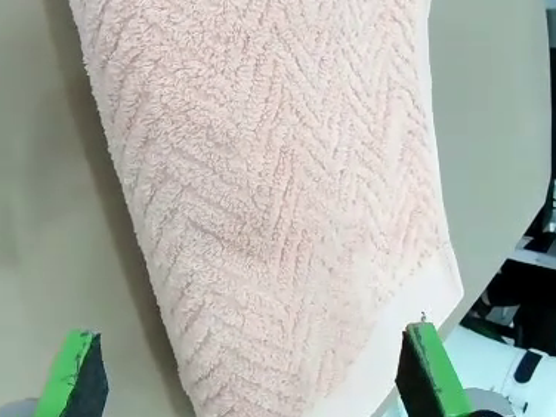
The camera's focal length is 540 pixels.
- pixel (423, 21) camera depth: 26.5cm
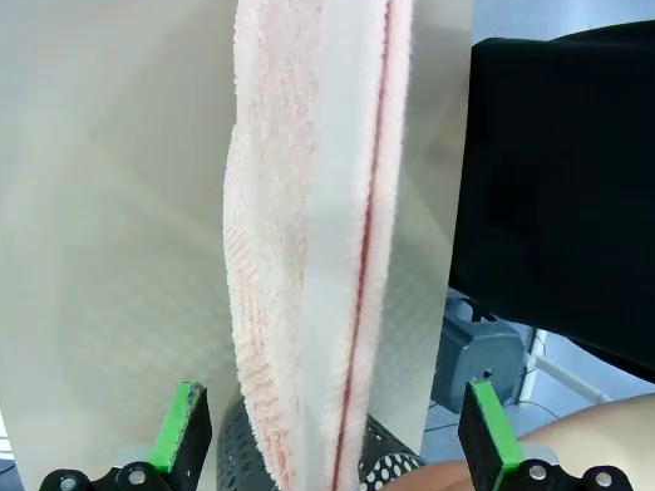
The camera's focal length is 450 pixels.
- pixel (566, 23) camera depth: 165.2cm
